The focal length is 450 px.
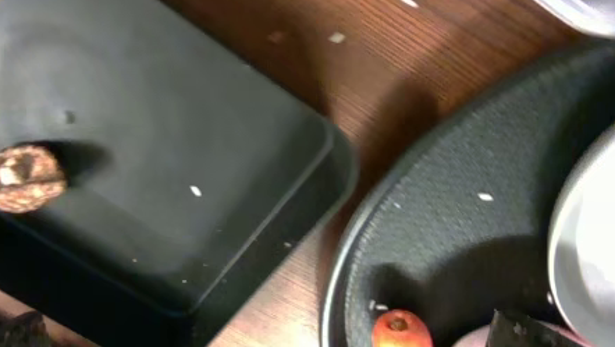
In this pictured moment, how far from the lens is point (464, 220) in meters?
0.257

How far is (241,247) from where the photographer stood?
0.266 m

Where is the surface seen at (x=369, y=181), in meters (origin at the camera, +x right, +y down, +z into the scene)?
(0.033, 0.005, 0.250)

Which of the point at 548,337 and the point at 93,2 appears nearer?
the point at 548,337

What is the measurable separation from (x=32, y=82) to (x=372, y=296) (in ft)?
0.746

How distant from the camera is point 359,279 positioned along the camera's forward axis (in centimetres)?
27.4

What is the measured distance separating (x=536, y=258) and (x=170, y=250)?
0.213 m

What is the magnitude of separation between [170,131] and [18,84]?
0.275 ft

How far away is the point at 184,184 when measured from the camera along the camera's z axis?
0.250 metres

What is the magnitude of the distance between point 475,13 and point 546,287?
166 millimetres

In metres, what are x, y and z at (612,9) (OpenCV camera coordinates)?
(0.078, -0.042, 0.122)

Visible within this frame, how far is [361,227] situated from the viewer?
244mm

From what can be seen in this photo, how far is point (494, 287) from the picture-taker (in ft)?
0.905

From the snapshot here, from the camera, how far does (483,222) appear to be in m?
0.257

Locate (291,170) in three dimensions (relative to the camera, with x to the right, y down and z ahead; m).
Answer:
(-0.009, -0.002, 0.245)

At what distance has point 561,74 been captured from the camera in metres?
0.218

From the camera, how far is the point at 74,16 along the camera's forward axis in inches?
8.38

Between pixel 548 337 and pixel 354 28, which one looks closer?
pixel 548 337

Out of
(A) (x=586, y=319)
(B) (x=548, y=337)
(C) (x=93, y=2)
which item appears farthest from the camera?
(A) (x=586, y=319)

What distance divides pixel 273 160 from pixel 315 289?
0.091 meters

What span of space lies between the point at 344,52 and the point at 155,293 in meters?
0.188

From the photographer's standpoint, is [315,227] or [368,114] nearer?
[315,227]

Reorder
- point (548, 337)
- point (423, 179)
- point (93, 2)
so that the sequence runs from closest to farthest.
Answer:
1. point (548, 337)
2. point (93, 2)
3. point (423, 179)
